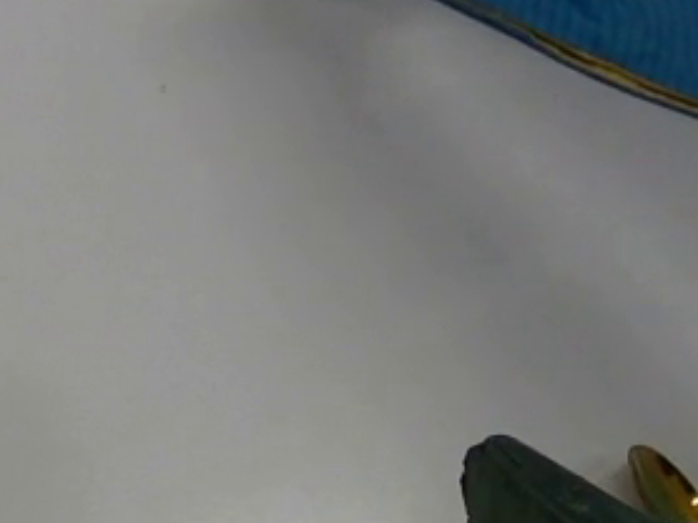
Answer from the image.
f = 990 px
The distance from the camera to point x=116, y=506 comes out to 41 cm.
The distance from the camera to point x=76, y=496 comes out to 40 cm.
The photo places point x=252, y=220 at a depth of 53 cm.
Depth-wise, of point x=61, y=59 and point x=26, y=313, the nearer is point x=26, y=313.
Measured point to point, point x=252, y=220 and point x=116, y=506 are 18 cm apart.
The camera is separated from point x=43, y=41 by 56 cm.
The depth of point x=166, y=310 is 48 cm.
